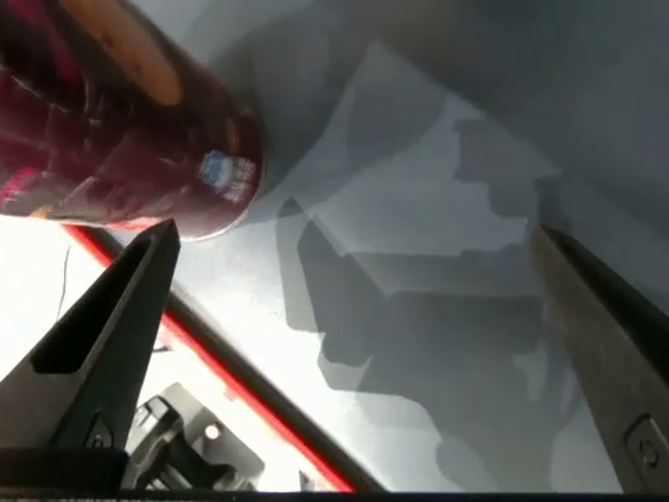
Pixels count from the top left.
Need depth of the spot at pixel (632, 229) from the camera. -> About 188 mm from the camera.
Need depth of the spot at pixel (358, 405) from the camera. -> About 192 mm from the camera.
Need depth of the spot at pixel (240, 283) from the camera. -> About 203 mm from the camera.
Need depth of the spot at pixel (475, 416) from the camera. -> About 187 mm from the camera.
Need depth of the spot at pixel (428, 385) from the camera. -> About 190 mm from the camera.
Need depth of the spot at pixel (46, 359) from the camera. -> About 77 mm from the camera.
